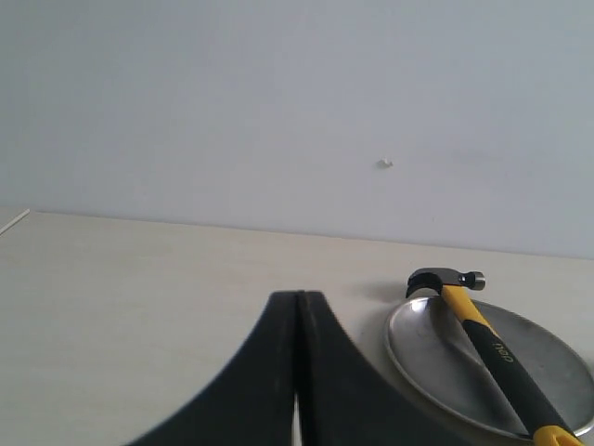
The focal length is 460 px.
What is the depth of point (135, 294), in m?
0.52
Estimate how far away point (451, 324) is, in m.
0.51
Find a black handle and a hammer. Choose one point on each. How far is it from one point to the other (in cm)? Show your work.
Black handle: at (531, 404), depth ≈ 33.6 cm
Hammer: at (545, 425), depth ≈ 31.6 cm
Gap in the image plane ≈ 0.5 cm
Depth gap = 33.6 - 31.6 = 2.0 cm
Distance = sqrt(gap in the image plane^2 + depth gap^2) = sqrt(0.5^2 + 2.0^2) = 2.1 cm
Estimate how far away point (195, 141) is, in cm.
66.6
